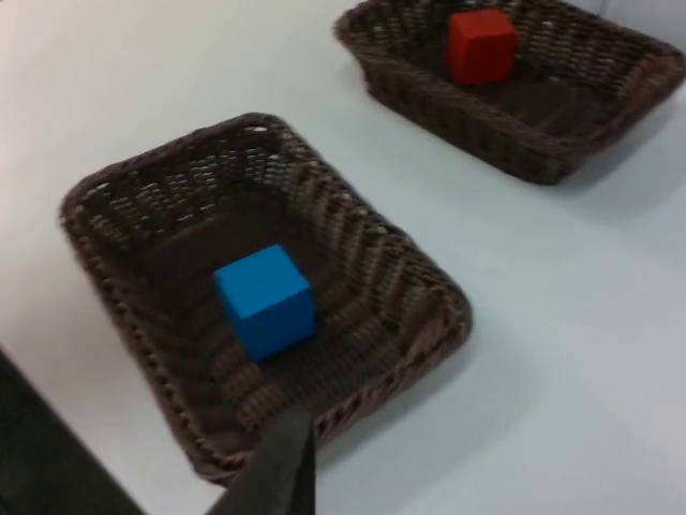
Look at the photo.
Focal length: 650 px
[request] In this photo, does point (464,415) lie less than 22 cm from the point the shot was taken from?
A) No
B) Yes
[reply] A
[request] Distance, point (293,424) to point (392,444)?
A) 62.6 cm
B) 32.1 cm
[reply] B
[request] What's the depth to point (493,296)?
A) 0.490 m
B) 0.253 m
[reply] A
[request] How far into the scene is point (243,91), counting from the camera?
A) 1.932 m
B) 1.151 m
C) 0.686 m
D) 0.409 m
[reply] C
